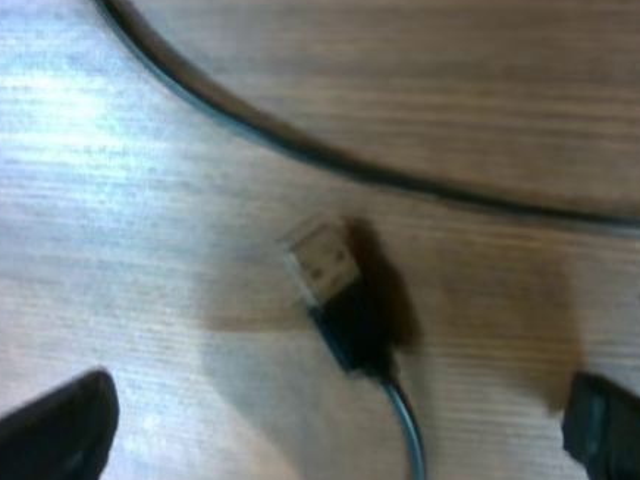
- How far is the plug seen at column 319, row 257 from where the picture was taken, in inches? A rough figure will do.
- around 4 inches
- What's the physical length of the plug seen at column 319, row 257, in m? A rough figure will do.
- around 0.03 meters
